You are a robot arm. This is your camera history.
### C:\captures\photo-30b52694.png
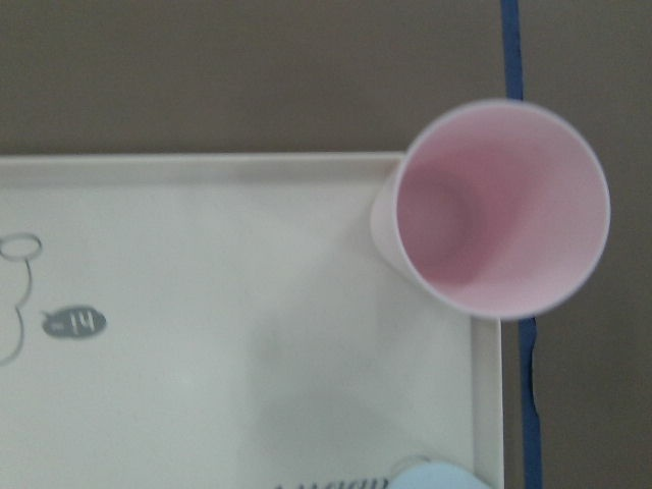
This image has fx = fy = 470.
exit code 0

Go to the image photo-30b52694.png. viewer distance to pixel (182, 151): 9 in
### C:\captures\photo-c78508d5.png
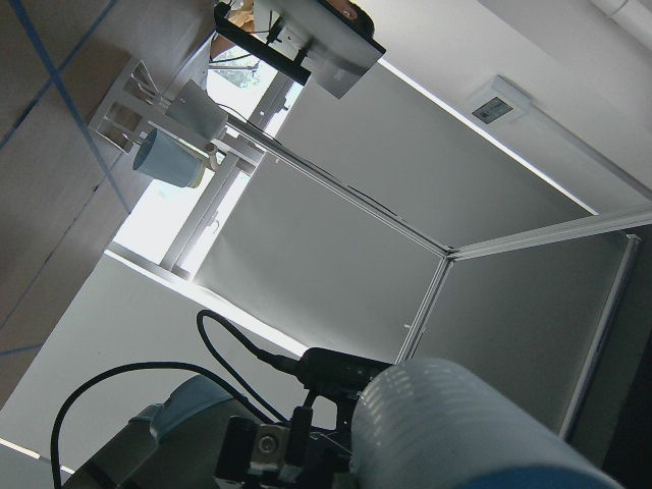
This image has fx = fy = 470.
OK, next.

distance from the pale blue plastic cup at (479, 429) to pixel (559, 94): 105 in
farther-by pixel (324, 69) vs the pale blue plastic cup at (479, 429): 44 in
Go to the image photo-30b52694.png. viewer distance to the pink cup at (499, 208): 9 in
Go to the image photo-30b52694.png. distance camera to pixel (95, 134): 9 in
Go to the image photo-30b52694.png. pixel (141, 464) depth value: 9 in
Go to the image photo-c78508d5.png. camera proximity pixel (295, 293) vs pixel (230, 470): Pixel (230, 470)
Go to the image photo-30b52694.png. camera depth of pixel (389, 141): 10 in
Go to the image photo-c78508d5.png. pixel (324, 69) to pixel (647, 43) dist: 76 in
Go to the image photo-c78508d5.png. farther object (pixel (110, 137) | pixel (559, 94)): Pixel (559, 94)
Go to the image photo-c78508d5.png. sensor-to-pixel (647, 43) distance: 90 in
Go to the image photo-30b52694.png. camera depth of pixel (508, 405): 10 in
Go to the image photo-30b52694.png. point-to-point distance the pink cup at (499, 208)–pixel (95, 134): 8 in
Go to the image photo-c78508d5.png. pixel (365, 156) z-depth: 112 in
